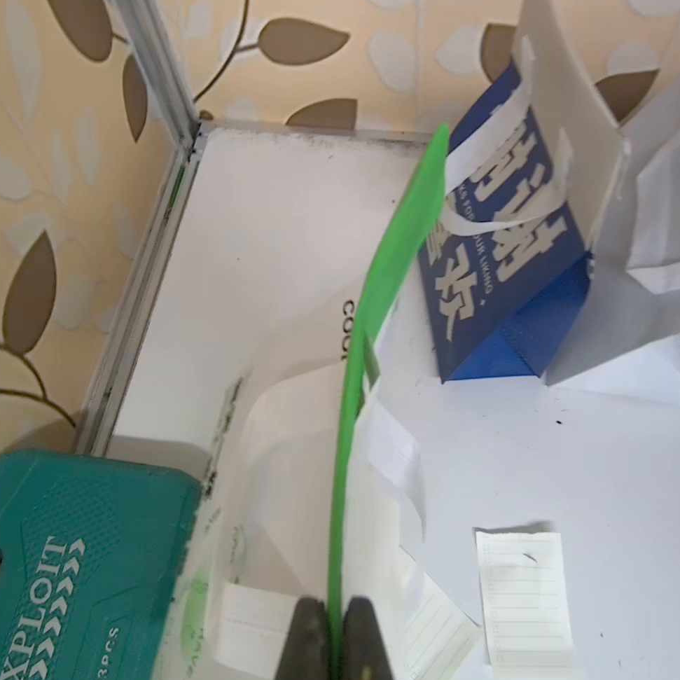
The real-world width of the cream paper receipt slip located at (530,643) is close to 69 millimetres.
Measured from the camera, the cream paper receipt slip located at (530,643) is 382 millimetres away.
